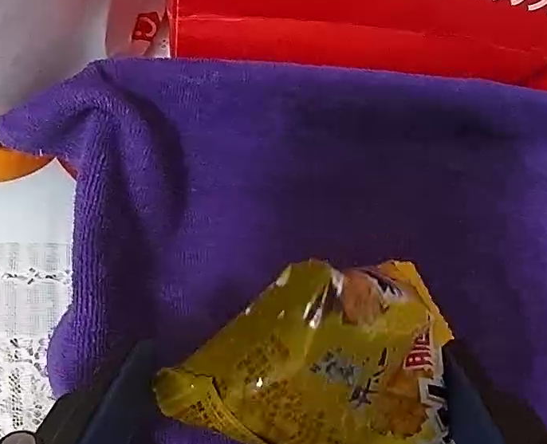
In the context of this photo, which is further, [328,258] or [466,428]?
[328,258]

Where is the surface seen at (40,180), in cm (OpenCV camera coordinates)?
(-9.4, -1.6, 18.1)

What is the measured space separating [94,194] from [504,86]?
0.593ft

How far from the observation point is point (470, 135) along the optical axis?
0.705 ft

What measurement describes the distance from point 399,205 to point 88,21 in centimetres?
14.7

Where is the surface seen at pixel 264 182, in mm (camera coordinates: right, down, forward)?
(-4, -15, 193)

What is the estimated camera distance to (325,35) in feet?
0.604

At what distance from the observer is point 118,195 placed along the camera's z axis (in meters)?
0.156

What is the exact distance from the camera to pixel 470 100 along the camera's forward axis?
0.201 meters

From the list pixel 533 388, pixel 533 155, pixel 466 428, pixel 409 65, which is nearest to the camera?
pixel 466 428

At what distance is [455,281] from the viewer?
192 mm

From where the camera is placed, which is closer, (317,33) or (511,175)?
(317,33)

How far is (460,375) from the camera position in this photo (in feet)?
0.315

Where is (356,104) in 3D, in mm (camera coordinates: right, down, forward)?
(33, -48, 194)

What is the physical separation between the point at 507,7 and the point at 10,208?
21.6cm

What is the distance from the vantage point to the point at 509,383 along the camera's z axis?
176mm

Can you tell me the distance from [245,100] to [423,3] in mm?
80

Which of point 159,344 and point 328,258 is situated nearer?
point 159,344

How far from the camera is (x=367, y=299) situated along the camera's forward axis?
10.2cm

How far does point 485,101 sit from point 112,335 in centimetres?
18.0

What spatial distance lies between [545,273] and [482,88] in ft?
0.296

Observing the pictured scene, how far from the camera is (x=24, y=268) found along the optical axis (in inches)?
6.49

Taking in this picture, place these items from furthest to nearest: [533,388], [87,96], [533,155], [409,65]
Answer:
[533,155] > [409,65] > [533,388] > [87,96]
